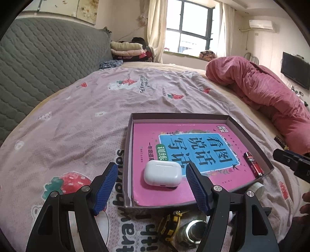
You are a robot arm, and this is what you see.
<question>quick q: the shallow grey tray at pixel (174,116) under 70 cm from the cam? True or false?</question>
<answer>true</answer>
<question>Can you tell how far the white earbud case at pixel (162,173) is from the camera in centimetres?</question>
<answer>17.1</answer>
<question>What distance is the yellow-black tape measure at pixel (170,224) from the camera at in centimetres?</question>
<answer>10.4</answer>
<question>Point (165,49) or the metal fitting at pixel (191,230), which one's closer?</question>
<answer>metal fitting at pixel (191,230)</answer>
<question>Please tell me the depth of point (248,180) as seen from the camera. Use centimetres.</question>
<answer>17.2</answer>
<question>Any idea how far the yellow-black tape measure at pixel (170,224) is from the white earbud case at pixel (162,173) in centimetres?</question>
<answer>7.9</answer>
